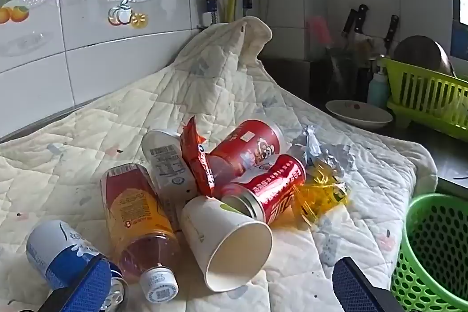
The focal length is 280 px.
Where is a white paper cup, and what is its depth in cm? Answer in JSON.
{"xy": [236, 243], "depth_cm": 24.9}
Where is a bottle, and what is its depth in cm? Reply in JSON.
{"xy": [146, 249], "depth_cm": 23.2}
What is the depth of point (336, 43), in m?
0.874
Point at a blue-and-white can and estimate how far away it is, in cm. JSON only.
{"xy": [57, 251], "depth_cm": 20.7}
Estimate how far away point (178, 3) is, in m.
0.545
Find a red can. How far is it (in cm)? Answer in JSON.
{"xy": [263, 192], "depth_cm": 28.8}
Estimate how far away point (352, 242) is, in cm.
29.0
